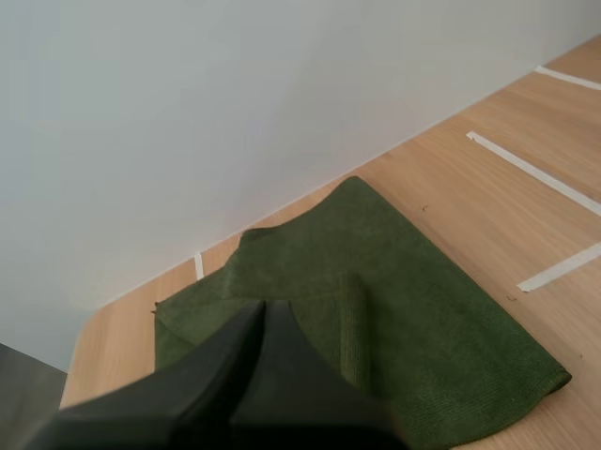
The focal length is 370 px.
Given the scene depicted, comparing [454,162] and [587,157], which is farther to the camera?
[454,162]

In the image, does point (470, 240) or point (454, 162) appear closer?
point (470, 240)

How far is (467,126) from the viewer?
0.553 metres

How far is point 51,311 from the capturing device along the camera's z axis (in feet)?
1.845

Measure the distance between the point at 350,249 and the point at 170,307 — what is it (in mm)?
268

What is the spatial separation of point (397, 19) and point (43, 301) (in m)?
0.648

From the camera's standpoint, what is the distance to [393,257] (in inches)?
16.43

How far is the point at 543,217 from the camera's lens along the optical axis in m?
0.390

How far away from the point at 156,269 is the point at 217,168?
0.196 metres

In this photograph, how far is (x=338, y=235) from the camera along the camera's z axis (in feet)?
1.552

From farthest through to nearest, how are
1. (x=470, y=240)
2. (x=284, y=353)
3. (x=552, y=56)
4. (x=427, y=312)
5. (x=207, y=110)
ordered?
(x=552, y=56)
(x=207, y=110)
(x=470, y=240)
(x=427, y=312)
(x=284, y=353)

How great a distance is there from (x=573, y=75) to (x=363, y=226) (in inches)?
15.08

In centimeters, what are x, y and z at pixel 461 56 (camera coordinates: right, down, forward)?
(22.0, -23.7, 51.4)

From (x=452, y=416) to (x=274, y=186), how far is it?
370 millimetres

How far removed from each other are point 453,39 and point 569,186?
0.822 feet

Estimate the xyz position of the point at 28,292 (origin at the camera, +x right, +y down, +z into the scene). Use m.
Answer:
(-0.412, 0.103, 0.535)

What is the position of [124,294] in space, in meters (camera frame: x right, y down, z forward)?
(-0.295, 0.117, 0.588)

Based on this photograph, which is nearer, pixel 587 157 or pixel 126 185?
pixel 587 157

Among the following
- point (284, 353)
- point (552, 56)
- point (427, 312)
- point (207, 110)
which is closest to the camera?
point (284, 353)

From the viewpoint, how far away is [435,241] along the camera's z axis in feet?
1.410

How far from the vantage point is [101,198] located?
49.0 centimetres

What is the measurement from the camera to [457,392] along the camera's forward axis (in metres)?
0.303

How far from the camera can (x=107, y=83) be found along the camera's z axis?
42.1 cm
